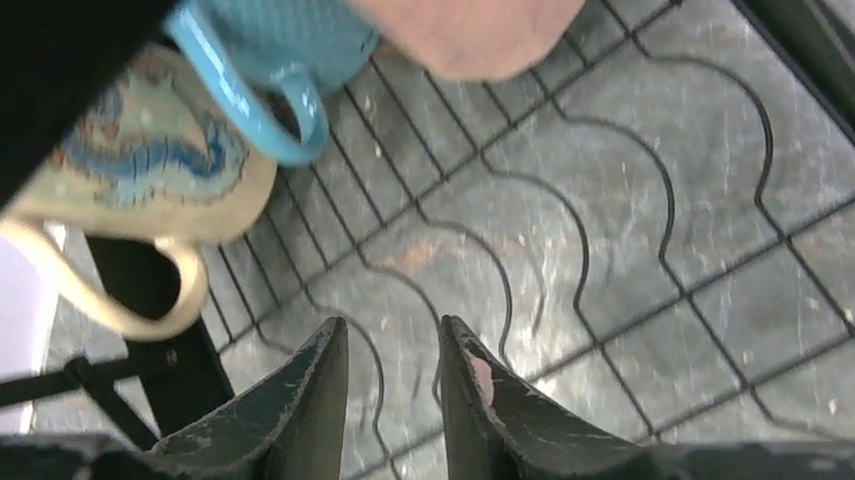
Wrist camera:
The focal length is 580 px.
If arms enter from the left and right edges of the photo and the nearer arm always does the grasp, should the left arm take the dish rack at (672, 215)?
no
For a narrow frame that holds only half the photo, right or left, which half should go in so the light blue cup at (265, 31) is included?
left
